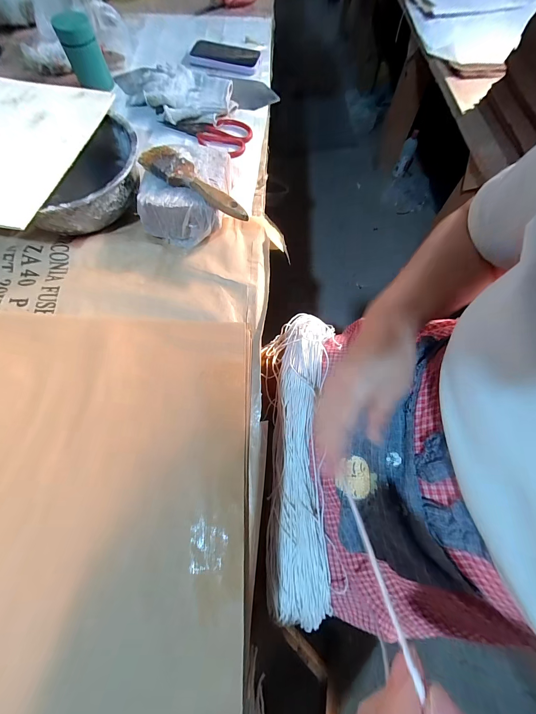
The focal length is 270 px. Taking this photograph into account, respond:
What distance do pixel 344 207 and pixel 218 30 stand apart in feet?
2.859

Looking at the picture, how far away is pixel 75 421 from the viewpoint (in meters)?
0.296

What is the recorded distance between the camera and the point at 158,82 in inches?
21.03

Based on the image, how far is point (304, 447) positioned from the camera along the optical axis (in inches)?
16.50

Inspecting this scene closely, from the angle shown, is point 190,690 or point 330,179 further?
point 330,179

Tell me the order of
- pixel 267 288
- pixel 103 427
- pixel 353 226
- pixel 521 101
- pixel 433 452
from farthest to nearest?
1. pixel 353 226
2. pixel 521 101
3. pixel 267 288
4. pixel 103 427
5. pixel 433 452

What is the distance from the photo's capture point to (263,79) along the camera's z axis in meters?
0.595

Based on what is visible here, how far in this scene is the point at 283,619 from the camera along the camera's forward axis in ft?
1.197

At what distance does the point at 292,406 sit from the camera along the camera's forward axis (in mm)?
428

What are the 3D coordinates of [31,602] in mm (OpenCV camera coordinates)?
(-209, 217, 242)

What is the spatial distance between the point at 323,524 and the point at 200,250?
1.412 ft

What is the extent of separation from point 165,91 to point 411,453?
727mm

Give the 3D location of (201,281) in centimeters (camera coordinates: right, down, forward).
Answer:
(-9.7, -10.9, 39.6)

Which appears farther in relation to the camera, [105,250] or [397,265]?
[397,265]

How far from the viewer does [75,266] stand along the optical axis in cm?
40.6

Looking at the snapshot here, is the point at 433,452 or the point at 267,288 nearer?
the point at 433,452

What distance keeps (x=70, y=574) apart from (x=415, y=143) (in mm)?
1747

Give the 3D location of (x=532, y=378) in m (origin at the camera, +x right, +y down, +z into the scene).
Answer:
(0.144, 0.012, 0.149)

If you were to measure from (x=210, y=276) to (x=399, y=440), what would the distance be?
0.317 metres

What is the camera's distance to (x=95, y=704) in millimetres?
221

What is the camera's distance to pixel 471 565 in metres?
0.212

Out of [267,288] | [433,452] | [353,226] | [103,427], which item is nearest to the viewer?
[433,452]

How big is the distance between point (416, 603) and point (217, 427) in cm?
29.0
